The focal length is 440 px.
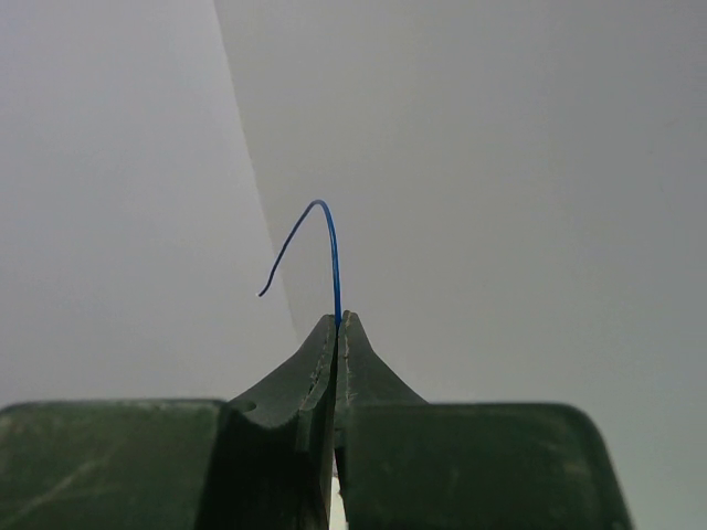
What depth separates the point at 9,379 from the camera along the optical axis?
435mm

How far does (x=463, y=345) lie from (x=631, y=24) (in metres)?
0.343

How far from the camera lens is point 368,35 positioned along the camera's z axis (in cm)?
45.8

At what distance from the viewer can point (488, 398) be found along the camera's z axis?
51.5cm

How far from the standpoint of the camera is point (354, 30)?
1.533ft

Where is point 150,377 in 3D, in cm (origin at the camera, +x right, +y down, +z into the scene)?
(-25.6, 13.6, 54.1)

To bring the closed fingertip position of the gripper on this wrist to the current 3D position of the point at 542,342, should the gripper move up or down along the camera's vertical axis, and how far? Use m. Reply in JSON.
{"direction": "down", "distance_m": 0.058}

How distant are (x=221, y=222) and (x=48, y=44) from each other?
0.862 feet

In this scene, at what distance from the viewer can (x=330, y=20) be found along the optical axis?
18.96 inches

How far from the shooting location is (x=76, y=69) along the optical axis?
0.455m

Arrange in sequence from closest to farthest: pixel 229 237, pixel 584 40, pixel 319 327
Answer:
pixel 319 327, pixel 584 40, pixel 229 237

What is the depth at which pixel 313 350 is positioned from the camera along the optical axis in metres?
0.108

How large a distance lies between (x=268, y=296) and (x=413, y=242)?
26.4cm

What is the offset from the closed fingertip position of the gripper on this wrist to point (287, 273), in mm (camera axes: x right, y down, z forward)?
(-101, -11, 538)

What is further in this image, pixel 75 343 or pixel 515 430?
pixel 75 343

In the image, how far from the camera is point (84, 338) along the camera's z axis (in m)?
0.482

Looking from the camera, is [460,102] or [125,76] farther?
[125,76]

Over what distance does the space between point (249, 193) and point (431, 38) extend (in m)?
0.330

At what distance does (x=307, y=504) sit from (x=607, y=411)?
45.1 cm

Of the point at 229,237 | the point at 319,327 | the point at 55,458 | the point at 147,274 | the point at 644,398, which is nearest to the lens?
the point at 55,458

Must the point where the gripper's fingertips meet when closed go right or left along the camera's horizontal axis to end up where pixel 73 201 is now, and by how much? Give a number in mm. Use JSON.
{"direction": "left", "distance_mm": 298}

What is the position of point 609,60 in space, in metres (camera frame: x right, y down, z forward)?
(0.195, -0.160, 0.332)

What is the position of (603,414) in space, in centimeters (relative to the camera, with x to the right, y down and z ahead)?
(24.5, 14.5, 42.8)

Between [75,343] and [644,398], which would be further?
[75,343]

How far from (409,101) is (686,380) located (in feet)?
1.191

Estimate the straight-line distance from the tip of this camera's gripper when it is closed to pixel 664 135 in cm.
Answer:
31.9

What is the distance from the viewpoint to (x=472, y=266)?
47.1 cm
